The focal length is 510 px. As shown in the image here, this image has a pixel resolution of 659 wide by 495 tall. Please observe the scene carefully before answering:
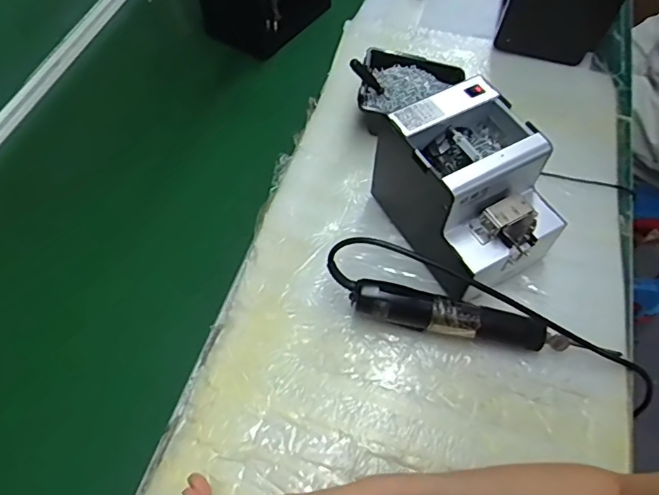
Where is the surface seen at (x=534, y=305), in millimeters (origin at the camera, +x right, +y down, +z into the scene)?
(232, 65, 579)

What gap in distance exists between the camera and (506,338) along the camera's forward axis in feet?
1.735

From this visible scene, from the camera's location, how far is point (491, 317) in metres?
0.530

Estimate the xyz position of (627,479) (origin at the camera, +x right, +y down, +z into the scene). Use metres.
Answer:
(0.243, 0.189, 0.418)

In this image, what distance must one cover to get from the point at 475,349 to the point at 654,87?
0.706 m

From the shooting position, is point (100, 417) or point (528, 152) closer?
point (528, 152)

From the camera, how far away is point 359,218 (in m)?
0.638

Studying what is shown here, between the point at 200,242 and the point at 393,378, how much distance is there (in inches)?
14.77

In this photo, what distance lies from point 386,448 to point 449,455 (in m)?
0.061

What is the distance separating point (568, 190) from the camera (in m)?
0.651

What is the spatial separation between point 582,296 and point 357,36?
0.512 meters

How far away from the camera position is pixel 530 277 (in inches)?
23.38

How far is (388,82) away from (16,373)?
64.1cm

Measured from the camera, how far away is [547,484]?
0.417 metres

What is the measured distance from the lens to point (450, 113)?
53.7 cm

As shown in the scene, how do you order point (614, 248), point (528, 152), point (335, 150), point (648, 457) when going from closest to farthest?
point (528, 152) → point (614, 248) → point (335, 150) → point (648, 457)

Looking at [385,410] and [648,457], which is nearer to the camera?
[385,410]

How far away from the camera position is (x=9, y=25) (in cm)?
93.0

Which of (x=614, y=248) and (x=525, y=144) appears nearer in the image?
(x=525, y=144)

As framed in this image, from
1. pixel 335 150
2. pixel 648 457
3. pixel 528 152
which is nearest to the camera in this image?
pixel 528 152

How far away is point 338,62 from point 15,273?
55.8 cm

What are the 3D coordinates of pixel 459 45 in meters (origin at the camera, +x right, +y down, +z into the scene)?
(0.208, -0.323, 0.823)

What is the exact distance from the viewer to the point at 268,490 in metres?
0.474
